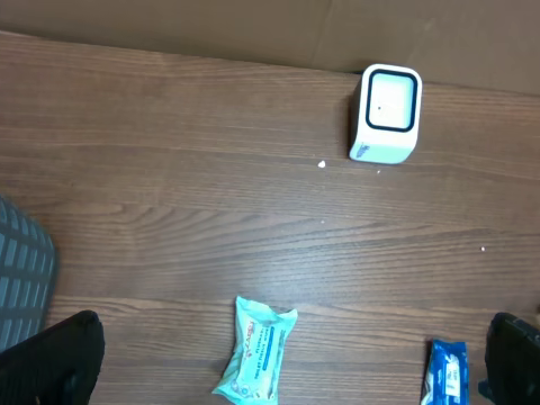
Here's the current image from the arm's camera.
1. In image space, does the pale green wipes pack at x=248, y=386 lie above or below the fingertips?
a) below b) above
a
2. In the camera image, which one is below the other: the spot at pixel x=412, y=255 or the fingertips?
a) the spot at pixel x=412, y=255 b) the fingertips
b
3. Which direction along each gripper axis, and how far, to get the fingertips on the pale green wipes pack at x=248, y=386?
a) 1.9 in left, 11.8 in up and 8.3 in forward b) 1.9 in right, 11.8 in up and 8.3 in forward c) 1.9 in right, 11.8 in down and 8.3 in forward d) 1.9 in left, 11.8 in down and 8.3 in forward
d
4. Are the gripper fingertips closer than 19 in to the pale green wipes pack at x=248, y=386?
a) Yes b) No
a
